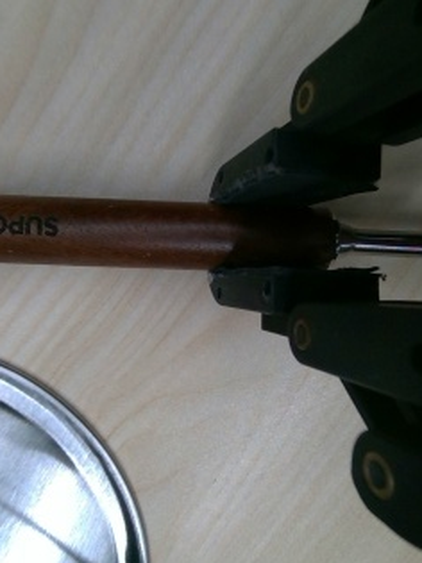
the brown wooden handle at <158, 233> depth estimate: 86 millimetres
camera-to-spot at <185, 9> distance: 112 millimetres
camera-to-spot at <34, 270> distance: 121 millimetres
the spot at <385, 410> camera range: 63 millimetres
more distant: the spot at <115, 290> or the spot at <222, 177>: The spot at <115, 290>
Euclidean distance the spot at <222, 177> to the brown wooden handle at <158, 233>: 20 millimetres
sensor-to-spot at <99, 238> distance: 85 millimetres
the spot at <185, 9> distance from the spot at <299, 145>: 74 millimetres
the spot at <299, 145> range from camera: 70 millimetres
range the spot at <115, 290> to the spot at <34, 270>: 26 millimetres
